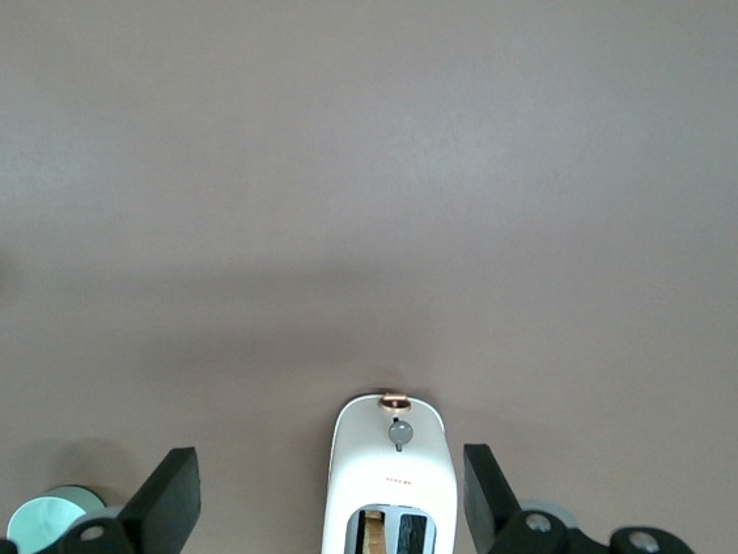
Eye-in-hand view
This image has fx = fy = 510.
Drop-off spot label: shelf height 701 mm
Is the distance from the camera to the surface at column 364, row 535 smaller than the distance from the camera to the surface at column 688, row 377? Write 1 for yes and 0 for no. 1
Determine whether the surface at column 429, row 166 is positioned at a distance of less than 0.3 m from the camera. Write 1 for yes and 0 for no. 0
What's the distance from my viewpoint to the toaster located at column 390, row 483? 0.489 m
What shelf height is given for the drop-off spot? 701 mm
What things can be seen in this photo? A white toaster with bread in it, a pale green cup-like item, and two black gripper fingers are in view.
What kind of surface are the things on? They are on a plain, smooth, greyish surface.
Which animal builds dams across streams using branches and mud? A beaver
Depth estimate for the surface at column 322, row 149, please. 0.598 m
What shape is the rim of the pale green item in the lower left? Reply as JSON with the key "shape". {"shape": "round"}
